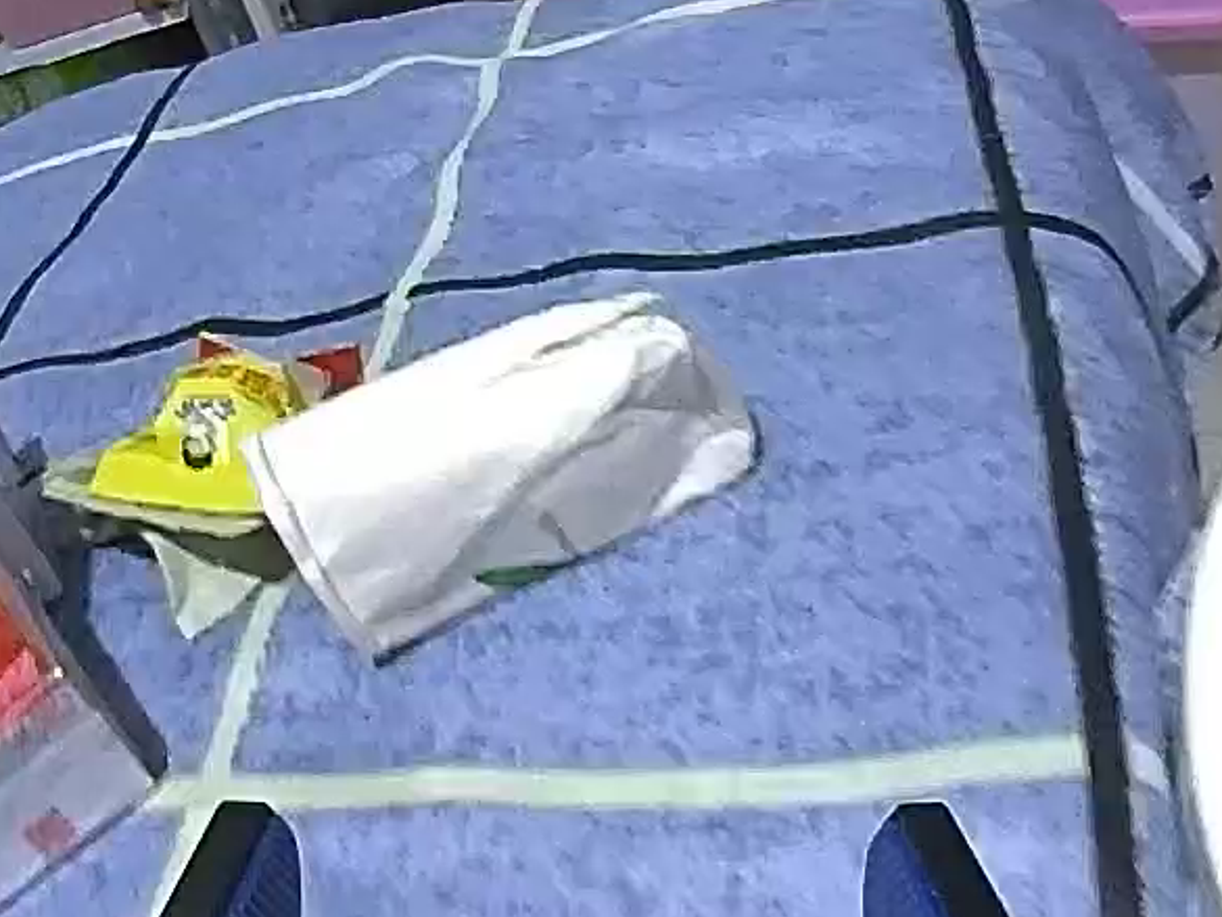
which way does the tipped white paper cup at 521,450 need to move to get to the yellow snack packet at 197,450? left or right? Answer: Left.
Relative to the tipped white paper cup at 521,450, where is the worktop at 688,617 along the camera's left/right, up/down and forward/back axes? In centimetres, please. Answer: Right 3.0 cm, down 3.0 cm and back 0.1 cm.
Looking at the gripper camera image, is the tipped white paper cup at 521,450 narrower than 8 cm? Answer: Yes.
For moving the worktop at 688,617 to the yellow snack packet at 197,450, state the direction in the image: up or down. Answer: Up.
